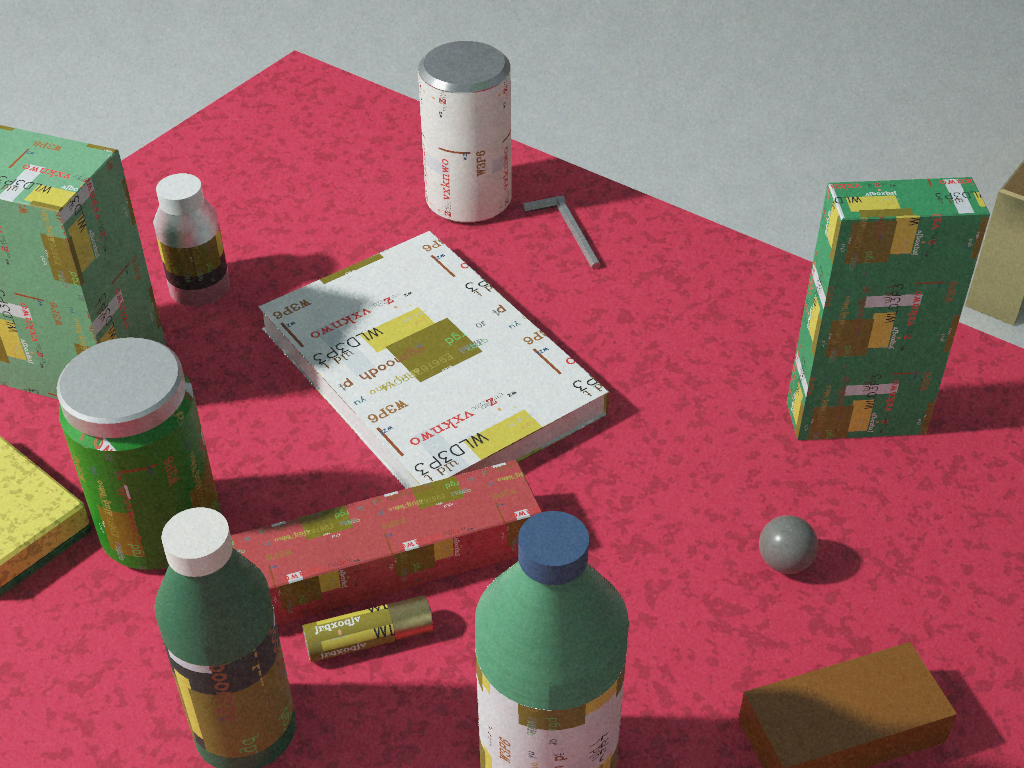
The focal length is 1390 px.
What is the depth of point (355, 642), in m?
0.77
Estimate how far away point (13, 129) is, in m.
0.85
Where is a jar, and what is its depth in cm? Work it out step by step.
Location: (134, 444)
Edge pixels: (77, 473), (202, 432)
Size in pixels = sqrt((202 - 77)^2 + (473 - 432)^2) = 132 px
Real size ≈ 7.1 cm
Distance = focal length * real size / size in pixels = 1390 * 7.1 / 132 = 74.8 cm
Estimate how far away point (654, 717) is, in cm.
74.7
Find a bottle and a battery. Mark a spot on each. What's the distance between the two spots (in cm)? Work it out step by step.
Bottle: pixel (550, 654), depth ≈ 60.2 cm
Battery: pixel (368, 628), depth ≈ 76.7 cm
Offset in the image plane ≈ 9.7 cm
Depth offset = 76.7 - 60.2 = 16.5 cm
Total distance = sqrt(offset in the image plane^2 + depth offset^2) = sqrt(9.7^2 + 16.5^2) = 19.1 cm
